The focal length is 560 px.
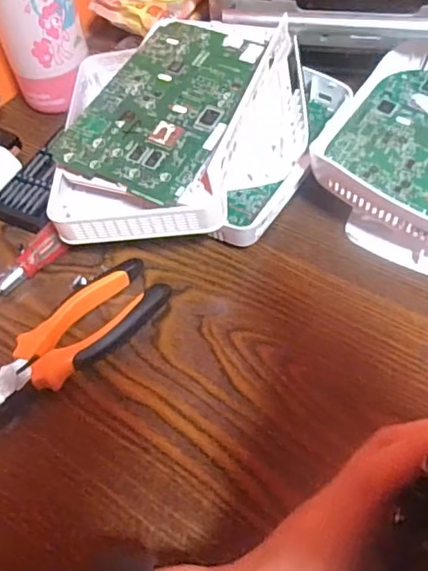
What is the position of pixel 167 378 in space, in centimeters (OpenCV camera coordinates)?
(-3.0, 5.9, 36.4)

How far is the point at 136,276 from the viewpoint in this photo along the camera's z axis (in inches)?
16.08

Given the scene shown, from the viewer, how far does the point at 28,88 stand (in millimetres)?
491

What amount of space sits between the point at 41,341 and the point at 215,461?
135mm

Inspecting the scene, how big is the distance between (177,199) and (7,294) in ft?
0.497

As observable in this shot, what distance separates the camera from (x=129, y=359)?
37.4 centimetres

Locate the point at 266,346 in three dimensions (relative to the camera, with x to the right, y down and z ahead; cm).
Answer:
(3.4, 4.0, 37.3)

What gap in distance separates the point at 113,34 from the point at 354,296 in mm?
399

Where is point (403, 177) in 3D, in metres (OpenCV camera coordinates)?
(0.133, -0.077, 0.395)

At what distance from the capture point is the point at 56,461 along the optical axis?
1.121 ft

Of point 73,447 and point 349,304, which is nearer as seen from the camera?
point 73,447

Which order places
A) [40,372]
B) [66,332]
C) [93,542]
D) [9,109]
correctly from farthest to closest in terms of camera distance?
[9,109] → [66,332] → [40,372] → [93,542]

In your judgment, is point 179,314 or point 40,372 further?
point 179,314

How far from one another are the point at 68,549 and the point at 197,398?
0.110m

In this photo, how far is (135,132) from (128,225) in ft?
0.227

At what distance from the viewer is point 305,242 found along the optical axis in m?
0.416

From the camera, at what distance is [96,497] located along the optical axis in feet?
1.079

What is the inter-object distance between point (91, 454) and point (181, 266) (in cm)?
14.3

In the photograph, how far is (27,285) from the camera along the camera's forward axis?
41.0 centimetres

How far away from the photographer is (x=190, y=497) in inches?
12.83

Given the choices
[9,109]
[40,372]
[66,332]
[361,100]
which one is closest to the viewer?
[40,372]

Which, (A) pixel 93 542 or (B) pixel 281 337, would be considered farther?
(B) pixel 281 337

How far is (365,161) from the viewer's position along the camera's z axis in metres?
0.402
